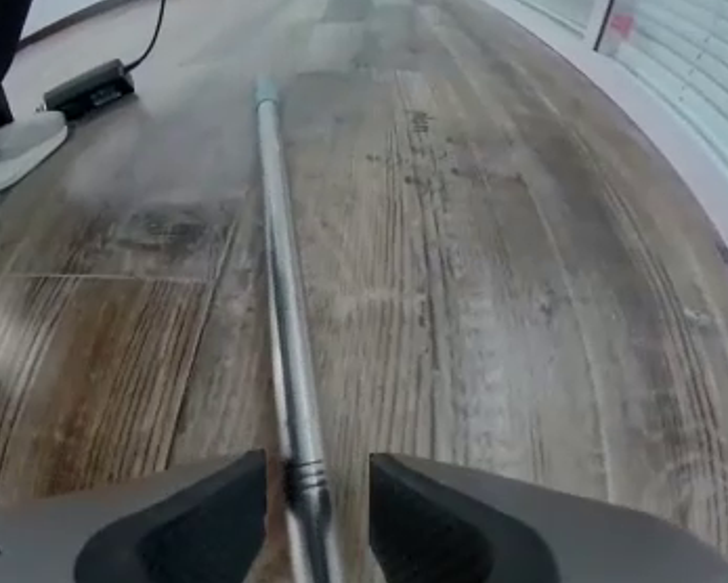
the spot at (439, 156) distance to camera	22.5 centimetres
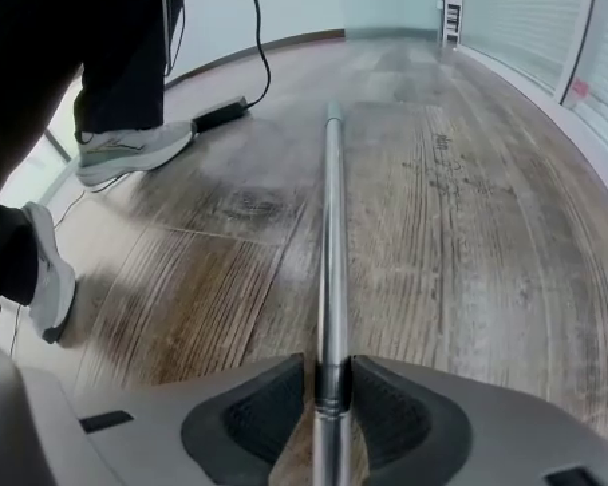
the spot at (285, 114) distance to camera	30.0 centimetres
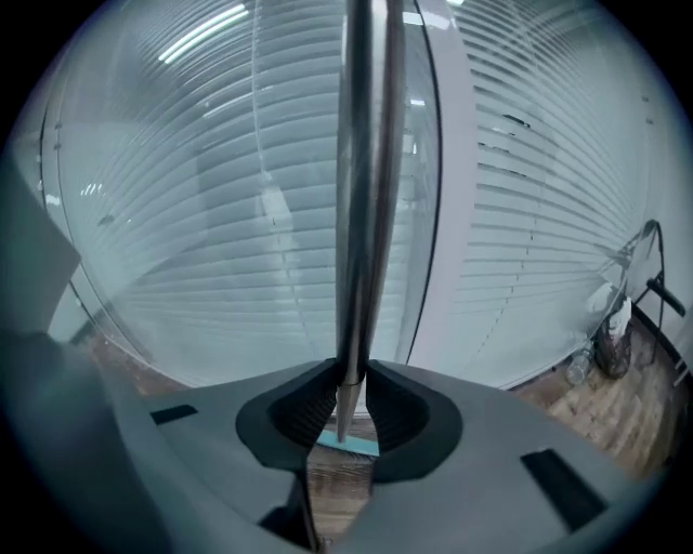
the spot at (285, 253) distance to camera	19.1 centimetres
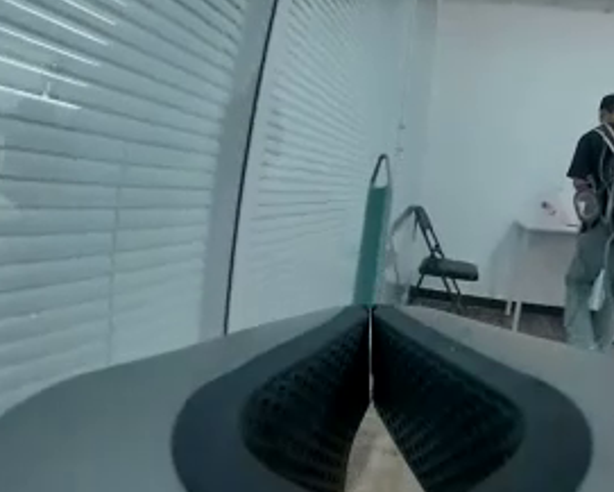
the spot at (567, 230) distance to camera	208.8 centimetres
